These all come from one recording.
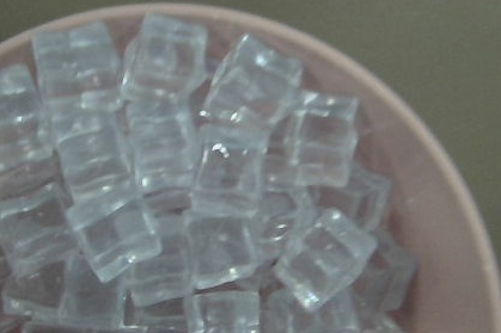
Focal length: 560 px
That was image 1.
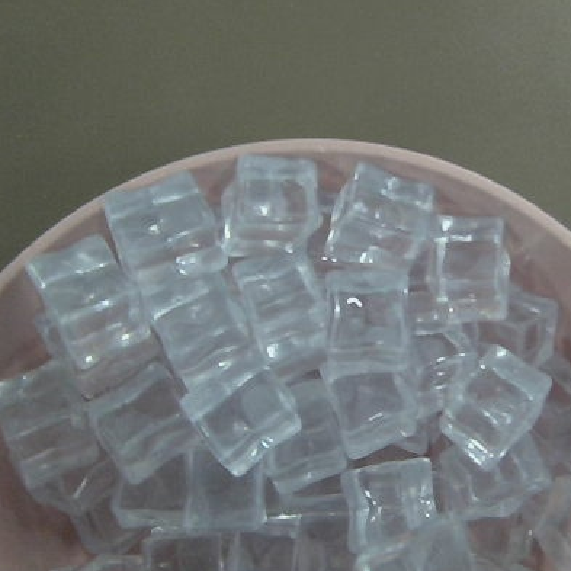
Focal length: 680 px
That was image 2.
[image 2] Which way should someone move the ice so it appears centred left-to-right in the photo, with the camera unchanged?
left

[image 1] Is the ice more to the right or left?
left

